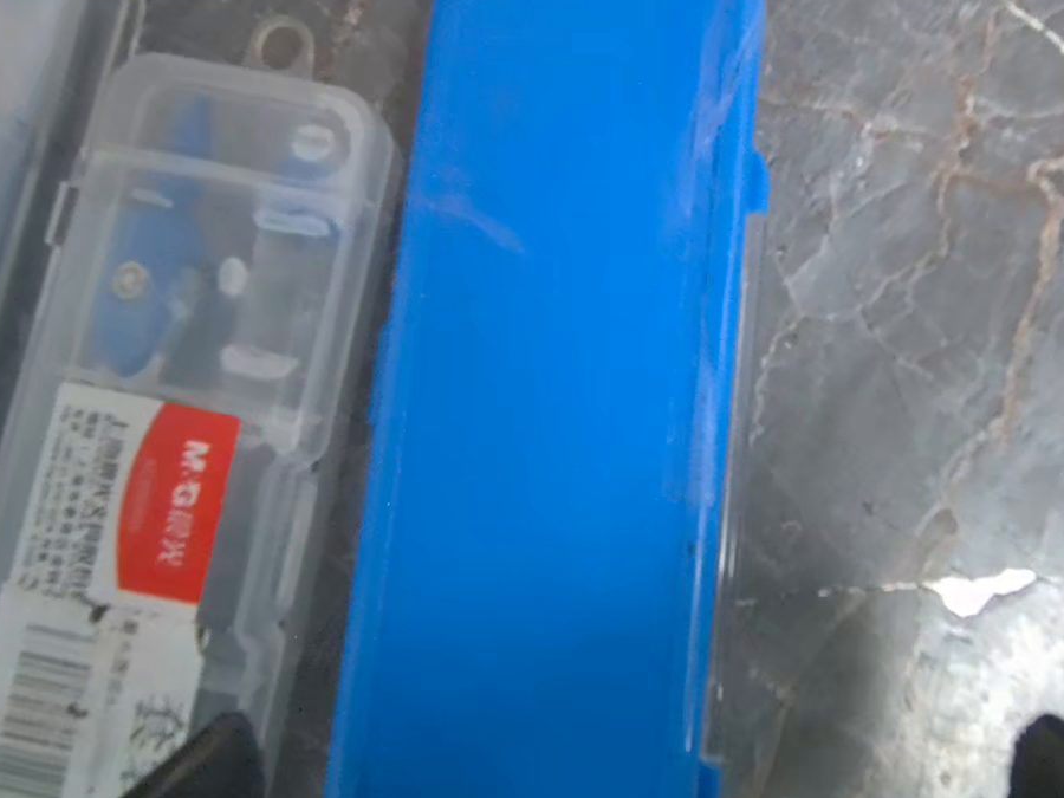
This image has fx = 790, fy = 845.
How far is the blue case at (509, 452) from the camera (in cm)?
11.0
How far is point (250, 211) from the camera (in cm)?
11.7
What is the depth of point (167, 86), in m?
0.120
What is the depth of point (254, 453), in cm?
11.1
